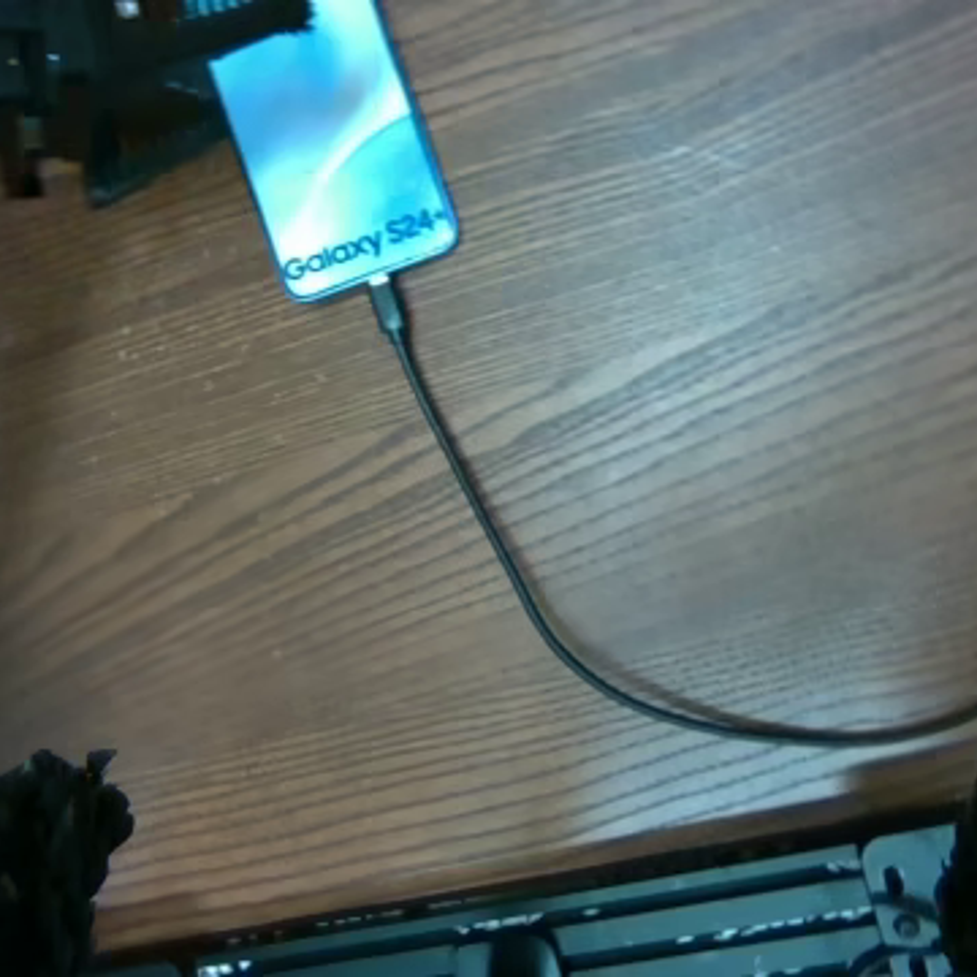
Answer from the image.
How far does the TCP still need to travel forward to reach the level of the phone, in centimetres? A rough figure will do.
31

Operator check: the phone left or right of TCP?
left

My hand camera: how far up or down to the phone from my aim, in centimetres? A rough figure will do. Positive means up.
4

